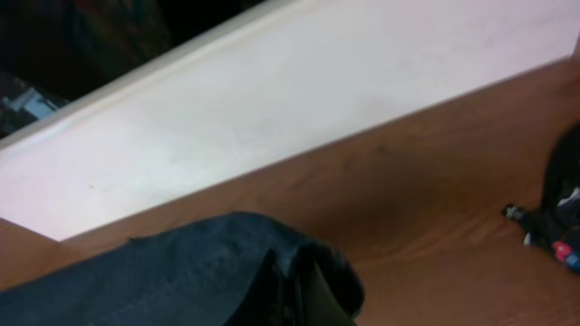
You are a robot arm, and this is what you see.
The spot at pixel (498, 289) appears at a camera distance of 46.4 cm.
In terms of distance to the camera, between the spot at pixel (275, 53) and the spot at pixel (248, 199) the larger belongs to the spot at pixel (248, 199).
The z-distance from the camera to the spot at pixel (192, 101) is 66.1 cm.
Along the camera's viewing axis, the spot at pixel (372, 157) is 71.4 cm out.
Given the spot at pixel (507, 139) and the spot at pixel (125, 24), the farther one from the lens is the spot at pixel (125, 24).
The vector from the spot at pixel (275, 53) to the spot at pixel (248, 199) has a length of 38.9 cm.
